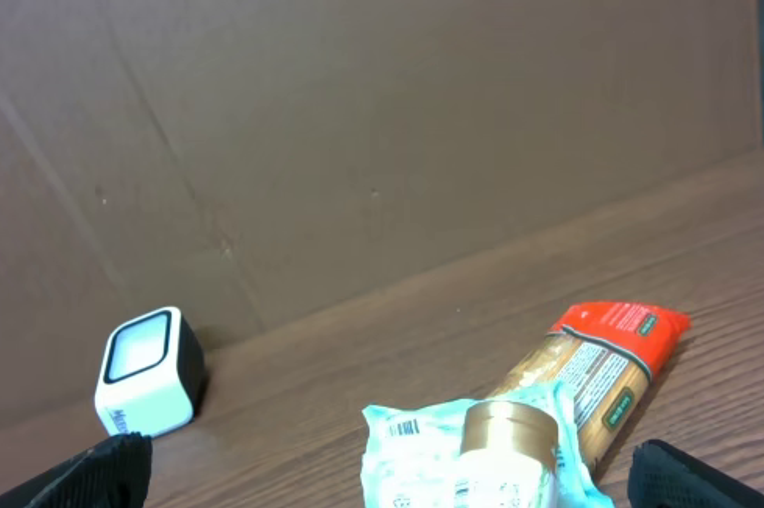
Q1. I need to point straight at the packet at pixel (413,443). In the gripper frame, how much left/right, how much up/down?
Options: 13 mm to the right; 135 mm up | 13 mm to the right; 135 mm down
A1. 13 mm to the right; 135 mm down

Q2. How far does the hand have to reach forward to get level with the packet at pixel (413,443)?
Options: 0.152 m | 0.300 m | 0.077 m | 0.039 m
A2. 0.152 m

